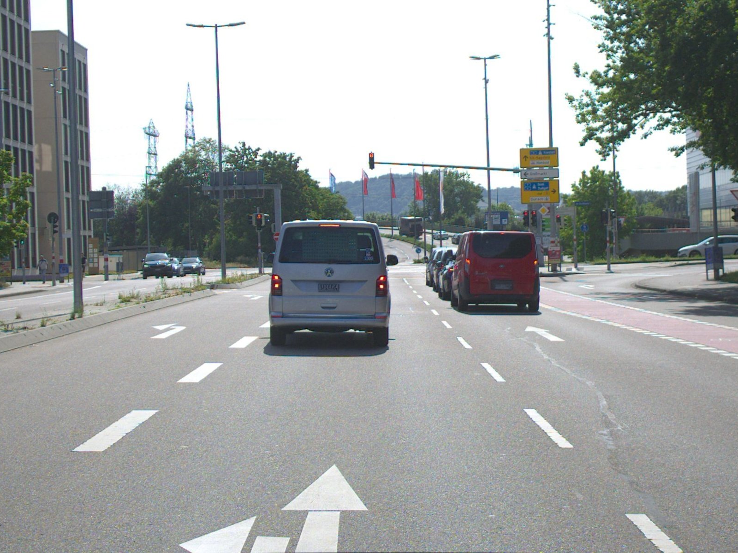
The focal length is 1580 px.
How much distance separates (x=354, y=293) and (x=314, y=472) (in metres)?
12.7

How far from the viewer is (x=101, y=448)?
11827 millimetres

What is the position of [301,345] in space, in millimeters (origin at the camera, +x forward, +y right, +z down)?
(23902, -1012, 1034)

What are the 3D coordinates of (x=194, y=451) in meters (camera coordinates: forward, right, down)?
(11.63, -1.28, 1.28)

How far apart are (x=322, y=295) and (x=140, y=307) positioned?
447 inches

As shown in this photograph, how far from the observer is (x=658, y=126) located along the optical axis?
58.4 m

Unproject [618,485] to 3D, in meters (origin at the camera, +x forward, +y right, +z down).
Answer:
(10.15, 1.61, 1.33)

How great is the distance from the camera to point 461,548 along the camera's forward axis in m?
8.02

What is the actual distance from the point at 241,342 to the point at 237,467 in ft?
45.4

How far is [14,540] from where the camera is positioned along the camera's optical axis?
817 centimetres

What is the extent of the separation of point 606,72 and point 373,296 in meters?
37.2

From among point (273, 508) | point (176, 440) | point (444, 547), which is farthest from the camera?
point (176, 440)

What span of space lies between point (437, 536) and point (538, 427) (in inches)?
205

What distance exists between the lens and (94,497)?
374 inches

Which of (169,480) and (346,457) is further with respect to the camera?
(346,457)

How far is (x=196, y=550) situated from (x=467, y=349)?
51.5 feet

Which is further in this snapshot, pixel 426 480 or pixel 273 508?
pixel 426 480

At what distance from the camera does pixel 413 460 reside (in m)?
11.3

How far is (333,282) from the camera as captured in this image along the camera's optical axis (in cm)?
2345

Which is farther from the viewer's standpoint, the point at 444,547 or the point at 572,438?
the point at 572,438

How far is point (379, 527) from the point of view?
865 cm

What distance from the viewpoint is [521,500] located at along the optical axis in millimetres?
9535

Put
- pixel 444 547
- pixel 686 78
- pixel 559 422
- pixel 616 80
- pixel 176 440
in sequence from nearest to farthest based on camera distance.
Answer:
pixel 444 547
pixel 176 440
pixel 559 422
pixel 686 78
pixel 616 80
